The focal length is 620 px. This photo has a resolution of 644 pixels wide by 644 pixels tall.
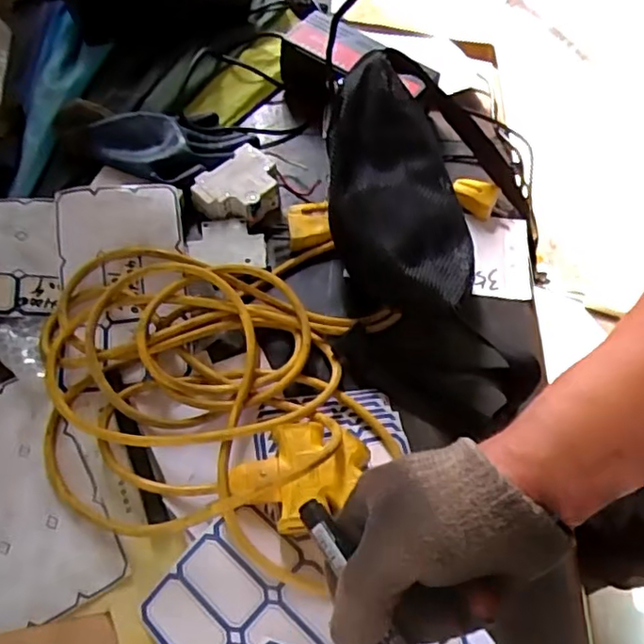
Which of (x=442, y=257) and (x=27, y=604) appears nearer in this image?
(x=27, y=604)

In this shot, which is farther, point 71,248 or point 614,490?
point 71,248

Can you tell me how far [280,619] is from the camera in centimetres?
44.5

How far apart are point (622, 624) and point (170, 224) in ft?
3.682

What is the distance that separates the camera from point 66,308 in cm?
57.4

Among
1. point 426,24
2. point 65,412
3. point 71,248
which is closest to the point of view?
point 65,412

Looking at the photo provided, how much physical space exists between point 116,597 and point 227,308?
9.79 inches

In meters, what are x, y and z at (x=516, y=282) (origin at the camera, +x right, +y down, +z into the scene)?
(0.195, -0.039, 0.618)

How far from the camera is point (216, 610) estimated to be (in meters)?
0.447

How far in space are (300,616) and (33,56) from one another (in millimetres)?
725

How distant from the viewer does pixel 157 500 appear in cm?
48.5

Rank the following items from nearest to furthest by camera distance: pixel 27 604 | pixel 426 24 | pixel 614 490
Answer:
pixel 614 490 → pixel 27 604 → pixel 426 24

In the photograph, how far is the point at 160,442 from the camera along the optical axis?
1.622 feet

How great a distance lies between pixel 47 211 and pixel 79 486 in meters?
0.270

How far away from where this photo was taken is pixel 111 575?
1.527 ft

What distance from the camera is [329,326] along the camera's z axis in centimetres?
57.3

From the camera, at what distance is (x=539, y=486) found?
1.004 feet

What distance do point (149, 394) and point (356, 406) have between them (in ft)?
0.588

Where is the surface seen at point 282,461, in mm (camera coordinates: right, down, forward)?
(-31, 109, 483)

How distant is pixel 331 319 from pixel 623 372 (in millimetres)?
304

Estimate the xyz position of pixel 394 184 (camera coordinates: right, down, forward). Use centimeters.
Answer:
(6.6, -12.6, 56.2)

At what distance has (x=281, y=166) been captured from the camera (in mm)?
690
